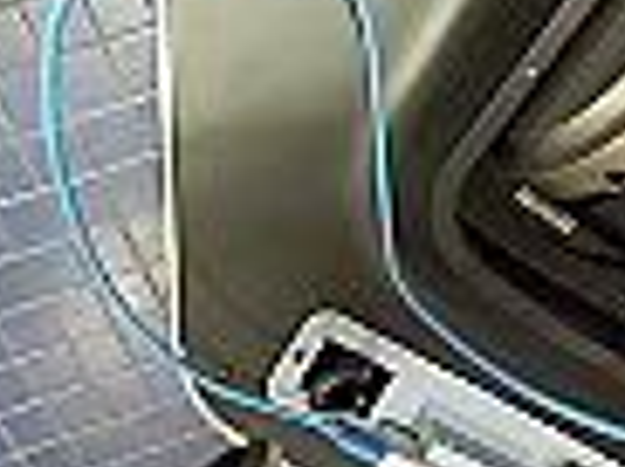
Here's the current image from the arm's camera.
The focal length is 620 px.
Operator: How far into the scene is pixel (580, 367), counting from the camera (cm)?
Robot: 30.4
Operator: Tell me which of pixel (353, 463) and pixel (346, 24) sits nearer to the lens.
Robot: pixel (346, 24)
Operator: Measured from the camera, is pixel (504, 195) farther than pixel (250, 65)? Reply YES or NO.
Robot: YES
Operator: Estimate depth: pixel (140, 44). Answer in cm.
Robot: 56.1
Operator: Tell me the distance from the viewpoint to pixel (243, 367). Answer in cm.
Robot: 28.6
